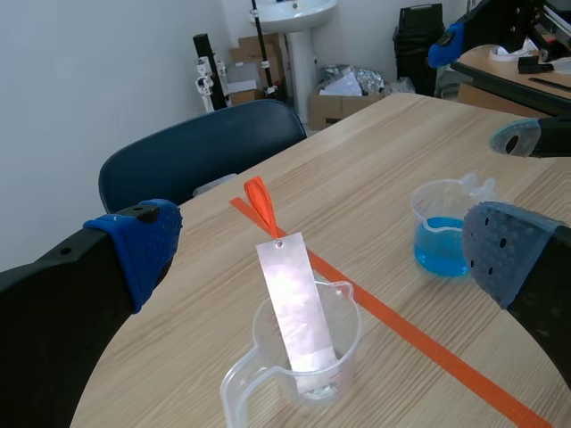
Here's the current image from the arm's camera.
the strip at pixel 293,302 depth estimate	329 mm
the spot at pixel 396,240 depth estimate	482 mm
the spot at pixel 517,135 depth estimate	222 mm
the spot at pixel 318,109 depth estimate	2477 mm
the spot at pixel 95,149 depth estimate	1259 mm
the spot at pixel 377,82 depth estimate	2454 mm
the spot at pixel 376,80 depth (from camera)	2456 mm
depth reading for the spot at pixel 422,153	647 mm
